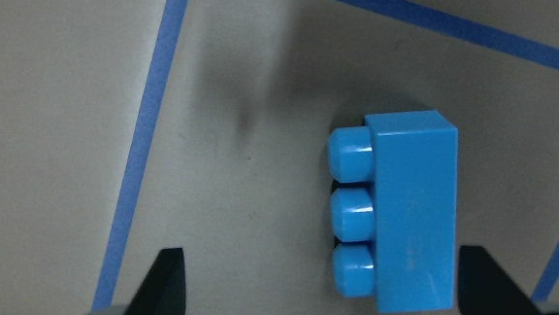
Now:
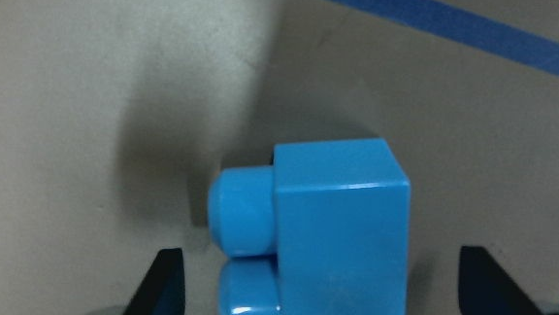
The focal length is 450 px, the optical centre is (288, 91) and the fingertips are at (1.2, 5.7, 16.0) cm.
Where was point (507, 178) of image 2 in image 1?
[520, 137]
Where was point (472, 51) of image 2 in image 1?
[492, 51]
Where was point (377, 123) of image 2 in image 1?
[432, 100]
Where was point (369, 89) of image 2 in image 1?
[426, 78]
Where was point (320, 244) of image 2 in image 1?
[402, 169]
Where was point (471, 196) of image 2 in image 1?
[496, 150]
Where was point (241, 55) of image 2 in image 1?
[342, 56]
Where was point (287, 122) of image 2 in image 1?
[372, 100]
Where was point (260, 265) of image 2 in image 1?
[360, 190]
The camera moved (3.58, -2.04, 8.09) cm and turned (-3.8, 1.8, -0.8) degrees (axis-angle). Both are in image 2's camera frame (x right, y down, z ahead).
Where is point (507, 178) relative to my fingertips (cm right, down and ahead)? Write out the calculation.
Match in image 1: (520, 137)
Lens distortion: small
Corrected for the turn = (520, 137) rotated by (3.8, -1.8, 0.8) degrees = (501, 110)
Parallax in y = 110 − 178 = -68 px
Pixels from centre = 110 − 91 = 19 px
Depth = (focal length × move down − pixels from centre × move ahead) / parallax = (450 × (-2.04) − 19 × 8.09) / (-68) = (-918 − 153.71) / (-68) = -1071.71 / (-68) = 15.8 cm
Right of the camera = (x − centre x) × depth / focal length = (507 − 288) × 15.8 / 450 = 7.7 cm
Down from the camera = (y − centre y) × depth / focal length = (178 − 91) × 15.8 / 450 = 3.1 cm
From the fingertips = (right, down, depth) − fingertips = (7.7, 3.1, 15.8) − (1.2, 5.7, 16.0) = (6.5, -2.6, -0.2) cm
If I closed now, would that point be between the fingertips? no
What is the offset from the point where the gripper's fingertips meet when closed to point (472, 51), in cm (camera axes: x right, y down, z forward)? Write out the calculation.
Match in image 1: (492, 51)
Lens distortion: small
Corrected for the turn = (492, 51) rotated by (3.8, -1.8, 0.8) degrees = (477, 24)
Parallax in y = 24 − 51 = -27 px
Pixels from centre = 24 − 91 = -67 px
Depth = (focal length × move down − pixels from centre × move ahead) / parallax = (450 × (-2.04) − (-67) × 8.09) / (-27) = (-918 − (-542.03)) / (-27) = -375.97 / (-27) = 13.9 cm
Right of the camera = (x − centre x) × depth / focal length = (472 − 288) × 13.9 / 450 = 5.7 cm
Down from the camera = (y − centre y) × depth / focal length = (51 − 91) × 13.9 / 450 = -1.2 cm
From the fingertips = (right, down, depth) − fingertips = (5.7, -1.2, 13.9) − (1.2, 5.7, 16.0) = (4.5, -6.9, -2.1) cm
If I closed now, would that point be between the fingertips? no
